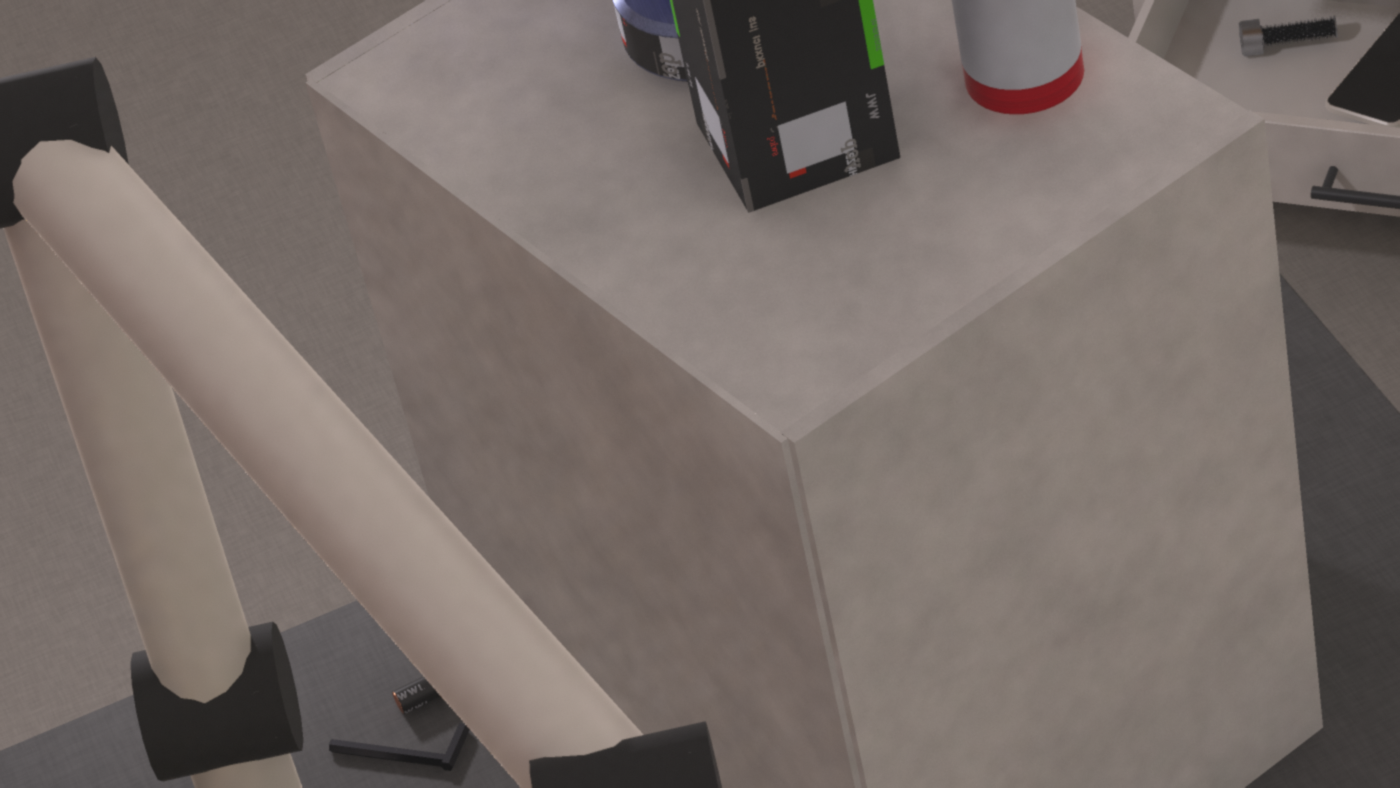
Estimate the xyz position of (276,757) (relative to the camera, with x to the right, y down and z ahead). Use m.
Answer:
(-0.208, 0.179, 2.065)

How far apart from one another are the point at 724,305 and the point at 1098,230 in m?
0.168

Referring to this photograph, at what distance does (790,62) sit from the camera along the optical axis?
1850 millimetres

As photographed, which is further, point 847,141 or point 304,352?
point 304,352

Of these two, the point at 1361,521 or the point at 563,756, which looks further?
the point at 1361,521

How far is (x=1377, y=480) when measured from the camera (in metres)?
2.286

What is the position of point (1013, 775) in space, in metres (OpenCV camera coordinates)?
(0.150, 0.183, 2.009)

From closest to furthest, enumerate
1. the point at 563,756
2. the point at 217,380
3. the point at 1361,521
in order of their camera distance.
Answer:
the point at 563,756
the point at 217,380
the point at 1361,521

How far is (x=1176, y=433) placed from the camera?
195.8cm

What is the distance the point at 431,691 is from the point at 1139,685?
0.430m

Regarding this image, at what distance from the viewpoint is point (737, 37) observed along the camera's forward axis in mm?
1831

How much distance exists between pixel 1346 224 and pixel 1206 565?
1655 mm

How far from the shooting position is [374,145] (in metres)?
1.990

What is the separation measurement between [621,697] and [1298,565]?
1.145ft

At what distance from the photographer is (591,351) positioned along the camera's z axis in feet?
6.259

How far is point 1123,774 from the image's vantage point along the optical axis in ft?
6.788

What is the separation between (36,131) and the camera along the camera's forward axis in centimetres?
183.3
